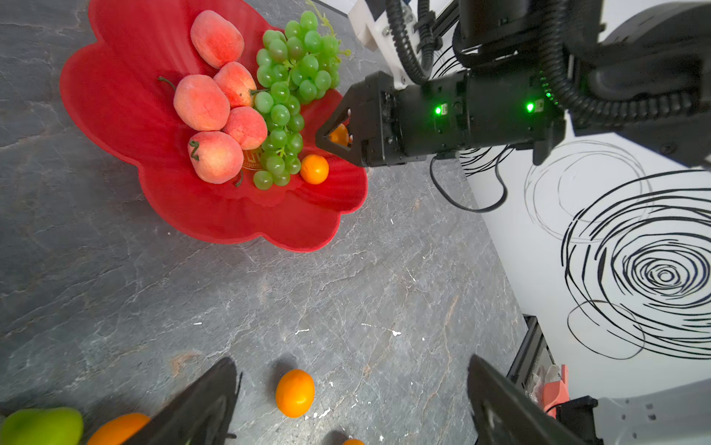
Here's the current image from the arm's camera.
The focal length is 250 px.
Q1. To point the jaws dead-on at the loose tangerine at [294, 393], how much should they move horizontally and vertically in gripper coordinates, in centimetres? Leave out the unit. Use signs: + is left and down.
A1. 4.7, 11.7

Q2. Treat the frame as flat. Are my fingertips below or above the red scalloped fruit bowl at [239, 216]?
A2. below

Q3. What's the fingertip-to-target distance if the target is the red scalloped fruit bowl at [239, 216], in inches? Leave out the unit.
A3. 6.8

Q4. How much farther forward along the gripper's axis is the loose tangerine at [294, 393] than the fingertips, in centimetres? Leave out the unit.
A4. 6.0

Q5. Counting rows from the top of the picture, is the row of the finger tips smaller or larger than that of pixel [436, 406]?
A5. smaller

